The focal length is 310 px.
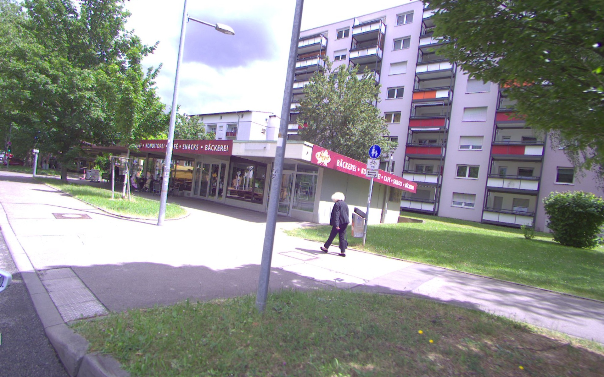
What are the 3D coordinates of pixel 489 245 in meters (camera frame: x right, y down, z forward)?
(7.80, 1.94, 12.98)

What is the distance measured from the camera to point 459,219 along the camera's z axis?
2953 cm

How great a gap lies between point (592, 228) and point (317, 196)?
1437cm

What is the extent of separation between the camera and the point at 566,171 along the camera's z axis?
25.3 m

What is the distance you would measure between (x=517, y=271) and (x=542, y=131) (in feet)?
21.5

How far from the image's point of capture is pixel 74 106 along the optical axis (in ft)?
60.2

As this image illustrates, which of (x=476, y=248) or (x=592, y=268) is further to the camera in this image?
(x=476, y=248)

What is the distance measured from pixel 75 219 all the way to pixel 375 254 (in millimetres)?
8254

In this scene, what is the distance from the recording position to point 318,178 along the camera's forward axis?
15456mm

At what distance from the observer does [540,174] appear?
2607 centimetres

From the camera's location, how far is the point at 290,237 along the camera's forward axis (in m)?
10.5

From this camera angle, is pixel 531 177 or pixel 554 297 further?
pixel 531 177

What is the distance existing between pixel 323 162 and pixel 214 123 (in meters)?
66.6

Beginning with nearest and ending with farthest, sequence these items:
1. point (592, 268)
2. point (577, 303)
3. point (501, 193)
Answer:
point (577, 303)
point (592, 268)
point (501, 193)

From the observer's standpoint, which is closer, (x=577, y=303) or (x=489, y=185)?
(x=577, y=303)

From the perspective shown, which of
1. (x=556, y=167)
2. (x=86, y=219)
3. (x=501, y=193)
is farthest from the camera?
(x=501, y=193)

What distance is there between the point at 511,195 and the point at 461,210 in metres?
4.45

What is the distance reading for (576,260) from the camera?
11017 millimetres

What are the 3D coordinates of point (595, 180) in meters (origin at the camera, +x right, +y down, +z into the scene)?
(22.58, -1.26, 23.96)

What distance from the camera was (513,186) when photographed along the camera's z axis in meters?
25.9

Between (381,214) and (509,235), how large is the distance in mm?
7960

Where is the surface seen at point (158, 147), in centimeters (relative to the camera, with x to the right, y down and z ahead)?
(-928, -306, 1981)

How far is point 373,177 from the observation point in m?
9.49
